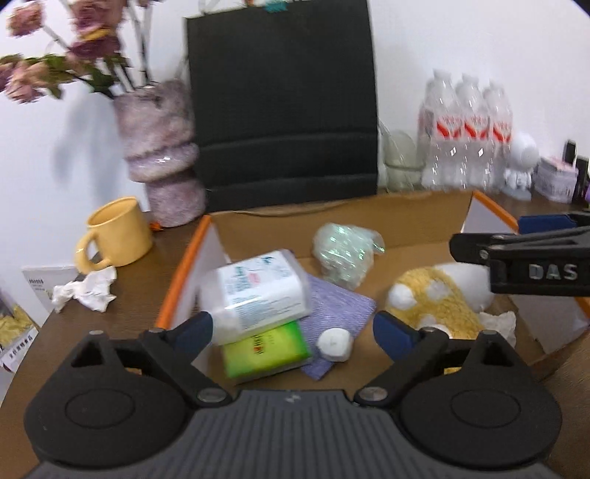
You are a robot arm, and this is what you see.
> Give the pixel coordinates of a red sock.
I can't spot any red sock.
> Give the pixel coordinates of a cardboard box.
x=406, y=217
